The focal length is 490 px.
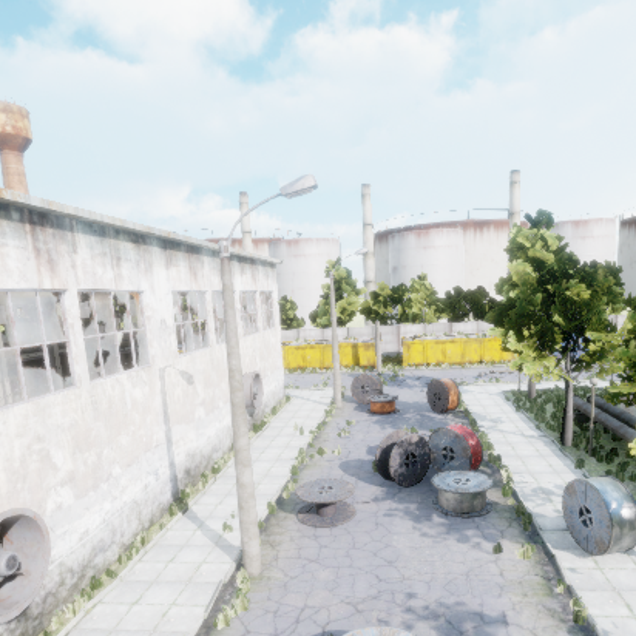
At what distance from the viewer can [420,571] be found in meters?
12.5

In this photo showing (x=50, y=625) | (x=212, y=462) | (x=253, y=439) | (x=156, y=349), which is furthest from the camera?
(x=253, y=439)

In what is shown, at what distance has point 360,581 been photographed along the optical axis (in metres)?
12.2

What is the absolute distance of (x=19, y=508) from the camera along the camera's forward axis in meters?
10.2

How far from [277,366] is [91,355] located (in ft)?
49.0

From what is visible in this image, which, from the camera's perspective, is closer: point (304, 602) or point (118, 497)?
point (304, 602)

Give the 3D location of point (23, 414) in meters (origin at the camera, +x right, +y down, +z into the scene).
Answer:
(-6.75, 2.30, 11.50)

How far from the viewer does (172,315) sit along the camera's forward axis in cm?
1939

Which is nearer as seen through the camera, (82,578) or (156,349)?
(82,578)

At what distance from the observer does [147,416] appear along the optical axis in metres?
16.9

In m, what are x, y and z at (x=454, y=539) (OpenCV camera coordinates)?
(4.17, 6.77, 14.08)

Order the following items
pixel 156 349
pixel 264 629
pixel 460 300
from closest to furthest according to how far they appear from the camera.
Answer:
pixel 264 629 → pixel 156 349 → pixel 460 300

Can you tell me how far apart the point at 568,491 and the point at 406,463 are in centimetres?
651

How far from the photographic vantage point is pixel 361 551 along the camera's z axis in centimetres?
1375

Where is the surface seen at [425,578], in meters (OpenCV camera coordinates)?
(2.85, 6.92, 12.17)

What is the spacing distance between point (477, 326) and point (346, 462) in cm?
3708

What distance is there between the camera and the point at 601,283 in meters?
20.8

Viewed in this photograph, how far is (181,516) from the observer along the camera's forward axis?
1700cm

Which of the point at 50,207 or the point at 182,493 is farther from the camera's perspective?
the point at 182,493

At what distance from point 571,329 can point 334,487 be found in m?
11.9

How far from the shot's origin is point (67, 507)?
12.5 m

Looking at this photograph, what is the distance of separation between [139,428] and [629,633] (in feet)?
47.9

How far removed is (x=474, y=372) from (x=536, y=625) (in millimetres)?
34177
